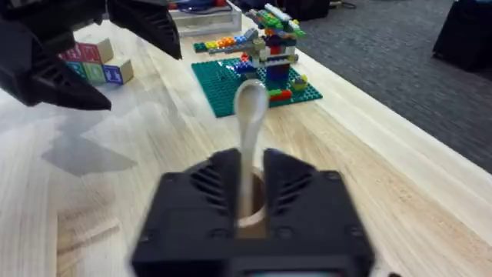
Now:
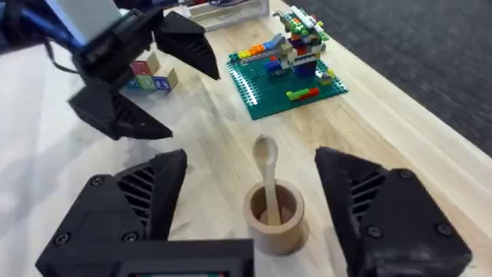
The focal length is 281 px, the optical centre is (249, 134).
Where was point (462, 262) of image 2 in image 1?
on the gripper
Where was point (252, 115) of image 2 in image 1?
[216, 113]
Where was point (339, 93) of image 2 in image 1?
[313, 98]
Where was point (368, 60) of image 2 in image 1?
hidden
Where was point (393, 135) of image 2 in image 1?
[374, 139]
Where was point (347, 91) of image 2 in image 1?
[321, 97]
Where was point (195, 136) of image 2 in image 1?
[145, 129]
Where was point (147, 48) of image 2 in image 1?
[98, 21]
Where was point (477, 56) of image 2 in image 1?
[428, 112]
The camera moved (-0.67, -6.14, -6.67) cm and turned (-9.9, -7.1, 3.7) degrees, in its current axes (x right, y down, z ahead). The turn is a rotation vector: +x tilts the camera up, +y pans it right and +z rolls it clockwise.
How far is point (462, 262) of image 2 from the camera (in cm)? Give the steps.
In image 1: it moves with the camera, so can't triangulate
Depth ≈ 10.1 cm
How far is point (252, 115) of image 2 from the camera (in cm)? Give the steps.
In image 1: (216, 113)
Lens distortion: small
Without the rotation = (216, 113) rotated by (9.9, 7.1, -3.7) degrees = (248, 64)
Parallax in y = 64 - 115 = -51 px
Pixels from centre = 64 - 134 = -70 px
Depth = (focal length * move down - pixels from centre * move ahead) / parallax = (281 * (-6.14) - (-70) * (-6.67)) / (-51) = (-1725.34 - 466.9) / (-51) = -2192.24 / (-51) = 43.0 cm
